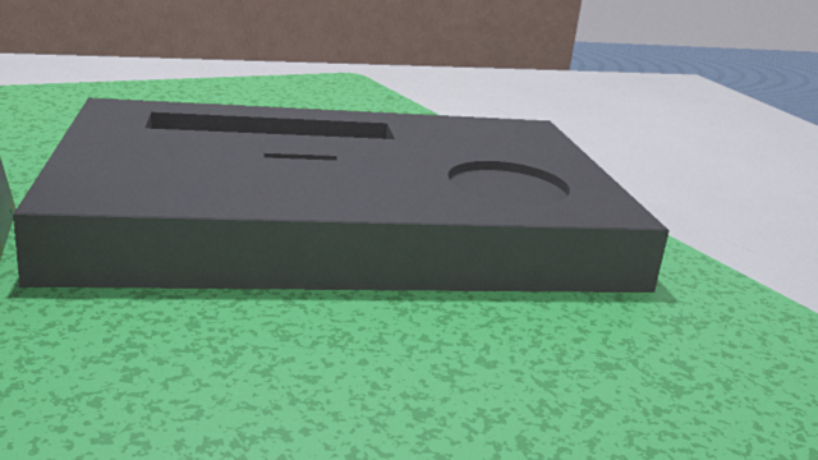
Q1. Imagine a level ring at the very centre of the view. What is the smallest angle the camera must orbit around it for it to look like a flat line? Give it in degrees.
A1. 23 deg

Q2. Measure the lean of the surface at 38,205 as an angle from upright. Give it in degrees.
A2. 90 deg

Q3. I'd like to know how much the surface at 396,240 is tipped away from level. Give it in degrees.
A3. 90 deg

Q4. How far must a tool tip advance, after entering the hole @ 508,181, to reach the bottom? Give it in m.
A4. 0.004 m

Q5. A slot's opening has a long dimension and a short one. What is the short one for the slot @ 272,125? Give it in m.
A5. 0.024 m

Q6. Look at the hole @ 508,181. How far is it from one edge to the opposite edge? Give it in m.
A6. 0.048 m

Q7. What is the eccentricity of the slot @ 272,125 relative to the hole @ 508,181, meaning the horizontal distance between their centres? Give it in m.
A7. 0.108 m

